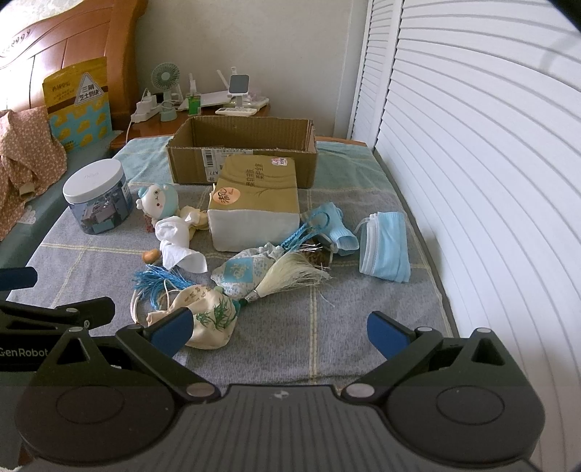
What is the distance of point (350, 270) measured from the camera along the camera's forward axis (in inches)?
11.52

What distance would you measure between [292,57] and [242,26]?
0.232 m

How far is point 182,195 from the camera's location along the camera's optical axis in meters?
0.386

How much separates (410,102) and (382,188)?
6.71 inches

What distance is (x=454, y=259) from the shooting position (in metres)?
0.274

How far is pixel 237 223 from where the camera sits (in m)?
0.276

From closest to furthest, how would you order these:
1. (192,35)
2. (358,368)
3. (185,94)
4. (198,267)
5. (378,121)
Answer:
(358,368)
(198,267)
(378,121)
(192,35)
(185,94)

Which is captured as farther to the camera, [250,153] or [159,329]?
[250,153]

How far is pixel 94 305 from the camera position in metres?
0.135

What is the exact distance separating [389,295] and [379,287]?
13mm

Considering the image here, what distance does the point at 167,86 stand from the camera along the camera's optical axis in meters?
0.733

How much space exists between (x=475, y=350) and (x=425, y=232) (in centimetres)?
32.7

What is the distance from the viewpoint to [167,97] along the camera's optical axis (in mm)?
760

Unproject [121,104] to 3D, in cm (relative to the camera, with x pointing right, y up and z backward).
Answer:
(-59.0, 53.1, -76.5)

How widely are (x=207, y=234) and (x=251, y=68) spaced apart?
88.1 centimetres

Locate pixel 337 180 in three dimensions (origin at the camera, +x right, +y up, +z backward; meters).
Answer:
(0.091, 0.110, -0.427)

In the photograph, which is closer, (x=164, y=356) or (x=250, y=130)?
(x=164, y=356)

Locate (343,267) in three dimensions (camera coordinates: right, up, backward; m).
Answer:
(0.069, -0.020, -0.296)

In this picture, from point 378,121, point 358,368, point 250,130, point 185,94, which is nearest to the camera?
point 358,368

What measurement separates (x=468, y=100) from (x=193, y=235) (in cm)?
37.9

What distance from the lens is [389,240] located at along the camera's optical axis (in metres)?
0.281

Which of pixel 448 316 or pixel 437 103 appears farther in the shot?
pixel 437 103

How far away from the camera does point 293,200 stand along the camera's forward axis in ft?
0.933
